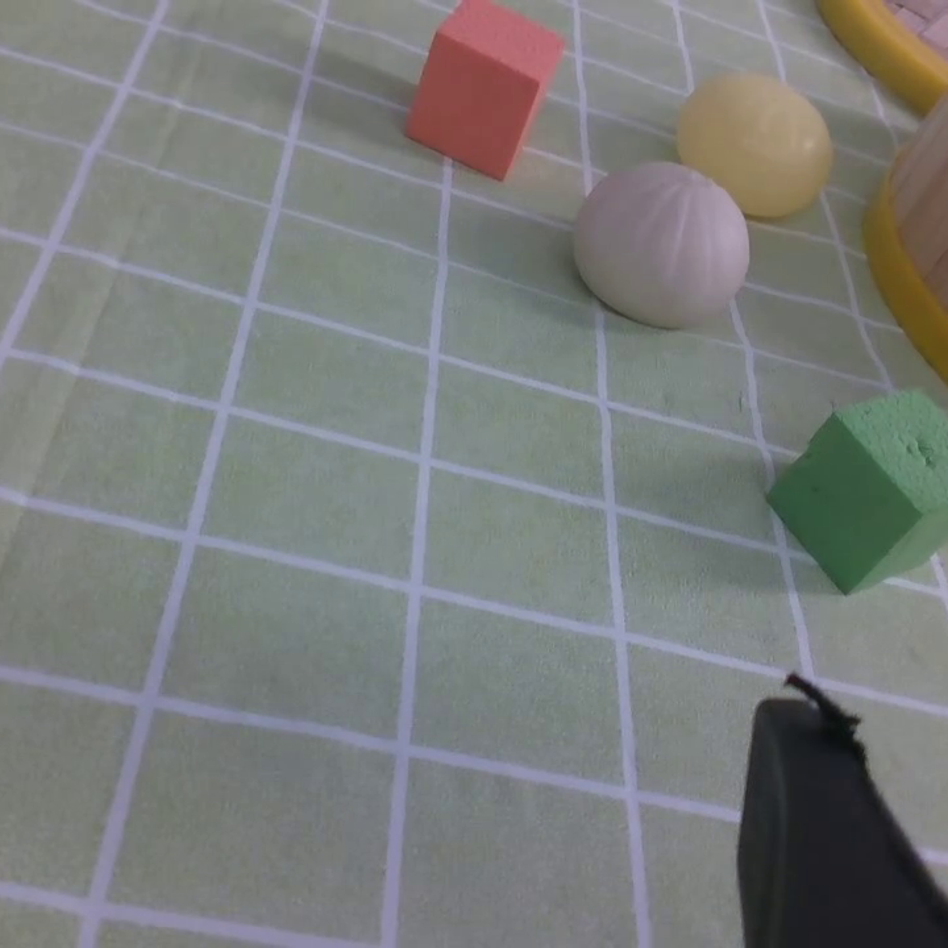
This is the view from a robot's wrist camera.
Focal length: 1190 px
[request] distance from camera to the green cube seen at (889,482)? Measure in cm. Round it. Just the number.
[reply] 28
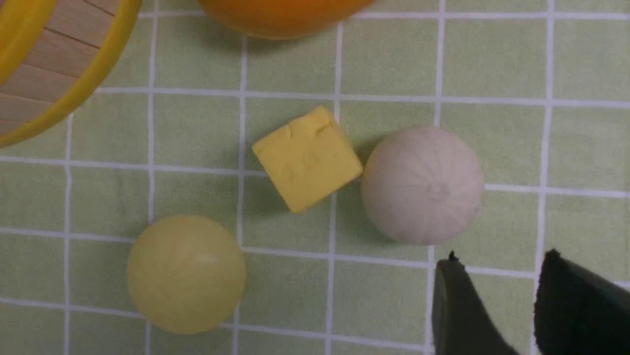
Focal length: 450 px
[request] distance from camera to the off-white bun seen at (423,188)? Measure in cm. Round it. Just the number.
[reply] 18
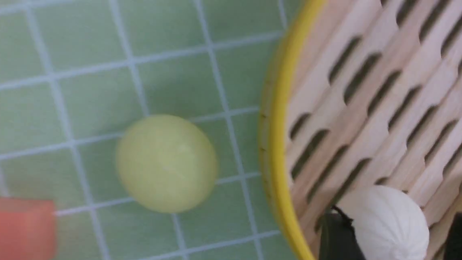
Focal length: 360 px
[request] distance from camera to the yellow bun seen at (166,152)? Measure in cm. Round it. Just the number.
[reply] 19
